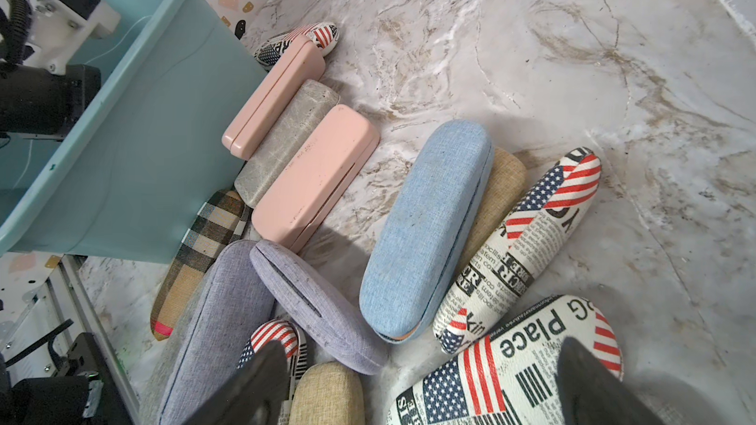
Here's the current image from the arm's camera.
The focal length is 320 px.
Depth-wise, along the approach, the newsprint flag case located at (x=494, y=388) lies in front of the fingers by 2.3 in.
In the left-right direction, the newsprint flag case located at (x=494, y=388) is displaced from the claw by 1.7 in to the right.
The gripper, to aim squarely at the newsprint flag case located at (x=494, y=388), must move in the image down.
